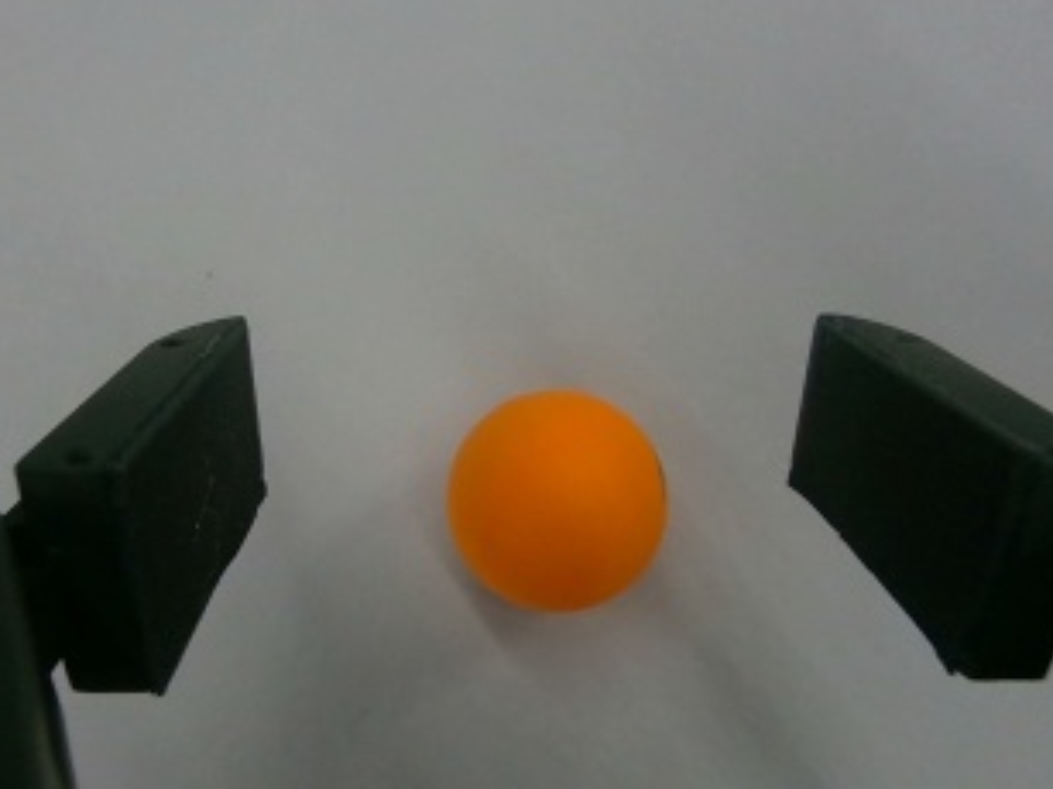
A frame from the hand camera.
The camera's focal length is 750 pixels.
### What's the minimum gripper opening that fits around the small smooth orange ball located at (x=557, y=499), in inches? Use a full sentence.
The breadth of the small smooth orange ball located at (x=557, y=499) is about 1.5 inches.

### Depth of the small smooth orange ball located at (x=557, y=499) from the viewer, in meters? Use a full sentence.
The small smooth orange ball located at (x=557, y=499) has a depth from the camera of 0.123 meters.

